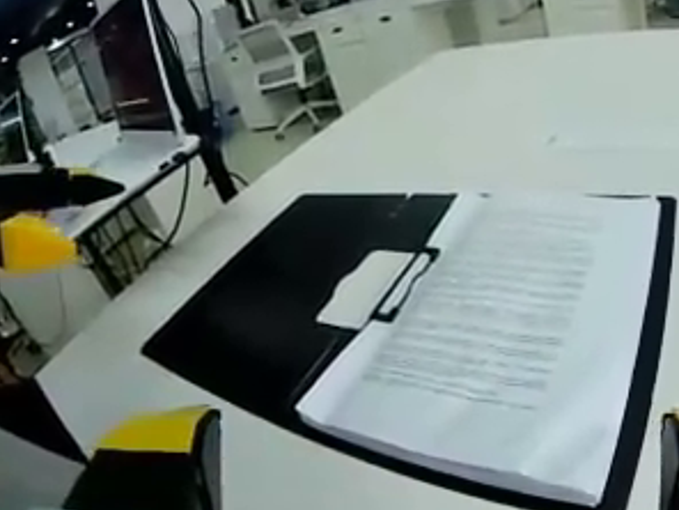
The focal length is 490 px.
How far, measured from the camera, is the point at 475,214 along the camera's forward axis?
1.541ft

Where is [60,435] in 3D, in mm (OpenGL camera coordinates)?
(-310, -197, -440)

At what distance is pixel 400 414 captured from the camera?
309 mm

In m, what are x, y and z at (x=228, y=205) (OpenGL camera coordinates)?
(-0.182, 0.077, -0.775)

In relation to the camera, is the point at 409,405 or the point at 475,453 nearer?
the point at 475,453

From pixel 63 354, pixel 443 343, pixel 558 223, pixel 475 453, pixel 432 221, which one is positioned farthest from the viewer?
pixel 63 354

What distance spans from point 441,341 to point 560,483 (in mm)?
148

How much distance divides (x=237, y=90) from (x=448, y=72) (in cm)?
306.0

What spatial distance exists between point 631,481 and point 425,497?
0.120 m

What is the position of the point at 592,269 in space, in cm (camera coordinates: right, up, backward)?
(19.8, -1.5, -34.5)

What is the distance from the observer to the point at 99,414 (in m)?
0.447

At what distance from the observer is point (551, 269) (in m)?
0.363

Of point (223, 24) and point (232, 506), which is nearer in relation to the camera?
point (232, 506)

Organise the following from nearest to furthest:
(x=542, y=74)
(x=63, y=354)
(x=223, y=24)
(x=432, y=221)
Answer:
1. (x=432, y=221)
2. (x=63, y=354)
3. (x=542, y=74)
4. (x=223, y=24)

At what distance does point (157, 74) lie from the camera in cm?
60.6

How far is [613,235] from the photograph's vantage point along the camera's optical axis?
367mm

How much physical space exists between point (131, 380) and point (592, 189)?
20.57 inches

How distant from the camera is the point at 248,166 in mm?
3348

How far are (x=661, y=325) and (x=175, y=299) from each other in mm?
520

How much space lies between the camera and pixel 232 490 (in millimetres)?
318

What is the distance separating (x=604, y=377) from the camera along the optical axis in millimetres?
262

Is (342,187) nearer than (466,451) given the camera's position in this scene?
No

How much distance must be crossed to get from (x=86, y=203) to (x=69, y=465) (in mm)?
242
